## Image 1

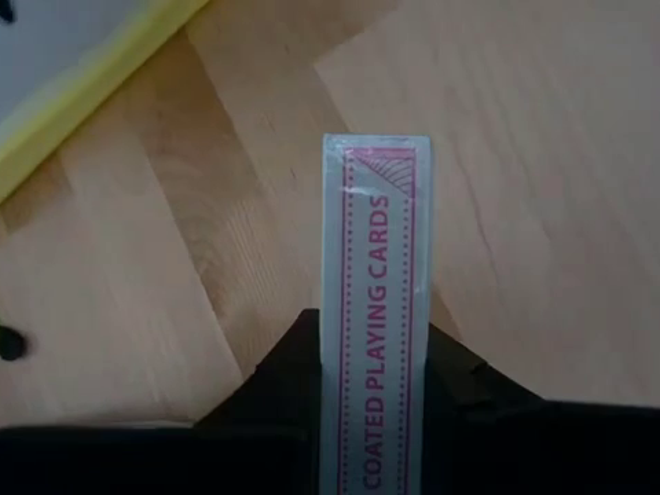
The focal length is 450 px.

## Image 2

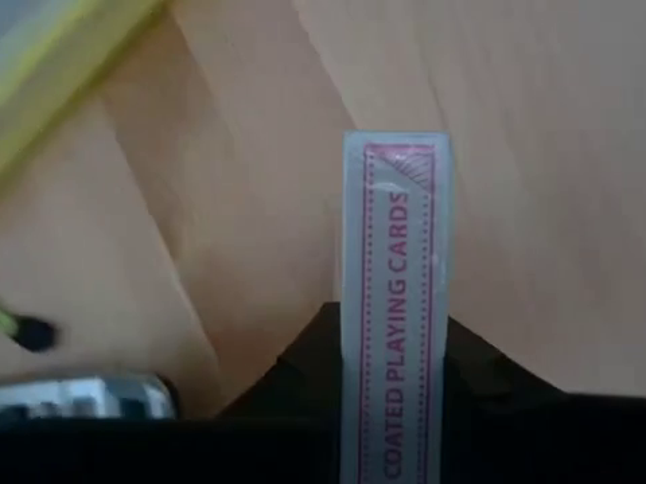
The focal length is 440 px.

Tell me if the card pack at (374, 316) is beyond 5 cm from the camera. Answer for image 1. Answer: yes
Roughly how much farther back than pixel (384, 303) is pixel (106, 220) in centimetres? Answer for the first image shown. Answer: 13.2 cm
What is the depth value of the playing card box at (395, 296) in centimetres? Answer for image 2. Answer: 7.3 cm
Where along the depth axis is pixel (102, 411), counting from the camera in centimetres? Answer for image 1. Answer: 19.7 cm
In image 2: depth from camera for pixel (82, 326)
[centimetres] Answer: 17.8 cm
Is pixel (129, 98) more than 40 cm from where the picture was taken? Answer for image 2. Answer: no
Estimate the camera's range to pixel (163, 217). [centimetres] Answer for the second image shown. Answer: 17.5 cm
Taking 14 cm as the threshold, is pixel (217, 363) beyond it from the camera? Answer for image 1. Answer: yes
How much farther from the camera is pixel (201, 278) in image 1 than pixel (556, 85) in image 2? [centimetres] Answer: 3.9 cm
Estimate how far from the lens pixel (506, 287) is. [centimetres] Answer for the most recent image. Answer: 15.5 cm
